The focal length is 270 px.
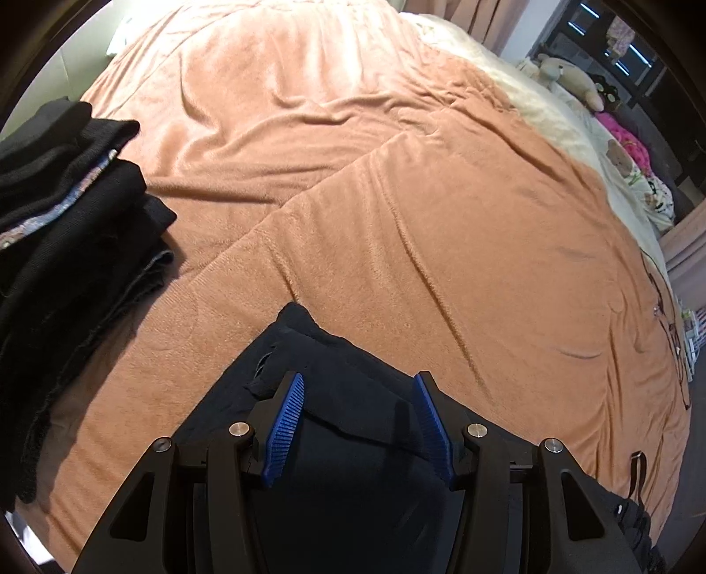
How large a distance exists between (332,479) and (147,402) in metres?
0.11

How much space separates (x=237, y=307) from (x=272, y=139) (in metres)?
0.18

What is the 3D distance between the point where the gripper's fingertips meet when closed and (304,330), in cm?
3.5

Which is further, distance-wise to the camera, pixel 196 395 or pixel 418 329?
pixel 418 329

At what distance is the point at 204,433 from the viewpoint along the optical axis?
0.373 ft

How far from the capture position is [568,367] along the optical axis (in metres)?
0.20

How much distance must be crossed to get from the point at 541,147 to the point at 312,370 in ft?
1.96

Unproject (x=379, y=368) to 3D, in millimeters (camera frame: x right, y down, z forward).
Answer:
(13, 32, 139)

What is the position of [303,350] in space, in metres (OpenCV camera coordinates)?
(-0.024, 0.021, 0.127)

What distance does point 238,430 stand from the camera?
6.8 cm

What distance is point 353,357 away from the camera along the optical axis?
5.42 inches

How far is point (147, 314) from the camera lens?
5.30 inches

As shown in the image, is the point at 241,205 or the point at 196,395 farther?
the point at 241,205

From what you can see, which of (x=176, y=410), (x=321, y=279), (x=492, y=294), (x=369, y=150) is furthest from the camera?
(x=369, y=150)

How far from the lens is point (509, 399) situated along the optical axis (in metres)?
0.17

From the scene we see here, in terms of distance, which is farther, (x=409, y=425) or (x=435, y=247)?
(x=435, y=247)

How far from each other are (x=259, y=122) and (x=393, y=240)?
19.3cm

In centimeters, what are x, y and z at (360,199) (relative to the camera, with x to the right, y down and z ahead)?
(0.5, -8.8, 21.3)

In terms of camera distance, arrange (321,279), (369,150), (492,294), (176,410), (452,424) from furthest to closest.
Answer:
(369,150) → (492,294) → (321,279) → (176,410) → (452,424)

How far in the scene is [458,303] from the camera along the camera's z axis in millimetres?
191

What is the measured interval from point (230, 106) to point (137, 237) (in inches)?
8.39

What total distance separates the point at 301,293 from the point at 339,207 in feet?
0.27

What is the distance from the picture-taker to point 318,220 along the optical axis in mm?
192

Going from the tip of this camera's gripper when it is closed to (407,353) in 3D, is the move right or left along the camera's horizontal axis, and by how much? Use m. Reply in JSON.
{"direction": "right", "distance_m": 0.033}

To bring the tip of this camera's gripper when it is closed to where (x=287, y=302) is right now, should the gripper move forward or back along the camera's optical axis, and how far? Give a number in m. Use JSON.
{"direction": "forward", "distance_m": 0.029}

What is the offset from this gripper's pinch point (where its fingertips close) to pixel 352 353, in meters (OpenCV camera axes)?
(-0.001, -0.011, 0.009)

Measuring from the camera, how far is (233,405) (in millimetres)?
122
